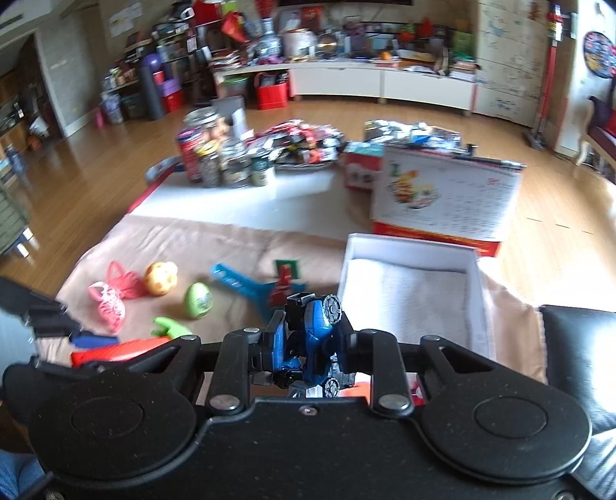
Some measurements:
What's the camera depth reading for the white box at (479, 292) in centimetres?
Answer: It's 34.2cm away.
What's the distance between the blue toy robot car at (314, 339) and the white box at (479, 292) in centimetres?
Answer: Approximately 32.6cm.
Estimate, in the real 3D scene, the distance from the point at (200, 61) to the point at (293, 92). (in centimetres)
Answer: About 101.9cm apart.
